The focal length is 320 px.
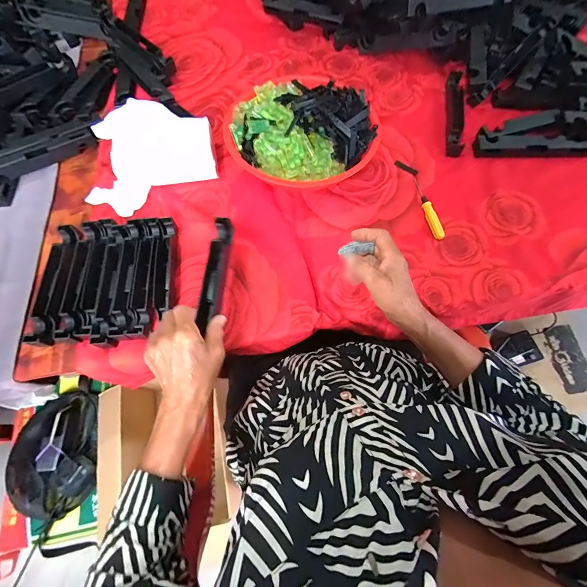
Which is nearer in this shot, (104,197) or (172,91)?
(104,197)

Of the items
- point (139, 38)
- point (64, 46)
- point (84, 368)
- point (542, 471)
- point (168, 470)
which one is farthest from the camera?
point (64, 46)

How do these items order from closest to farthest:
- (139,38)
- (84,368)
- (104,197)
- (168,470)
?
(168,470)
(84,368)
(104,197)
(139,38)

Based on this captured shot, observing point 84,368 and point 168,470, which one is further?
point 84,368

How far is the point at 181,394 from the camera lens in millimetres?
333

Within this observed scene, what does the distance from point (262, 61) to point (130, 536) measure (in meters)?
0.847

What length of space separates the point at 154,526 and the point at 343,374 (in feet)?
0.802

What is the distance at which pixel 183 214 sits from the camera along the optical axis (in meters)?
0.537

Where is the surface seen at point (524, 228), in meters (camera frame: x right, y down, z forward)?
(0.387, -0.110, 0.529)

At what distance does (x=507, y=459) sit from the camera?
236 millimetres

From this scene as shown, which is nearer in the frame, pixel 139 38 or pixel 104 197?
pixel 104 197

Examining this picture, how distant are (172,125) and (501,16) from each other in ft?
2.141

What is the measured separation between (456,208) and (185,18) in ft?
2.701

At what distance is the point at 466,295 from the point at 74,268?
1.999ft

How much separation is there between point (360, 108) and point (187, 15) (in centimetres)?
62.2

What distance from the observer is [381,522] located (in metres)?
0.193

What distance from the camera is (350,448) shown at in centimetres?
25.9

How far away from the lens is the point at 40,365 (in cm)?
46.0

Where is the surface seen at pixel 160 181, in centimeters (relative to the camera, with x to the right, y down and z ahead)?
(-23.6, -19.9, 56.1)

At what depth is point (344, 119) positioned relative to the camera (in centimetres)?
50.9

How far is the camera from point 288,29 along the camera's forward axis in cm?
75.6

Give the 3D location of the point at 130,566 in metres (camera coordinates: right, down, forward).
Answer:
(-0.142, 0.238, 0.275)

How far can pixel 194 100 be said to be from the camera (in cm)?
66.3
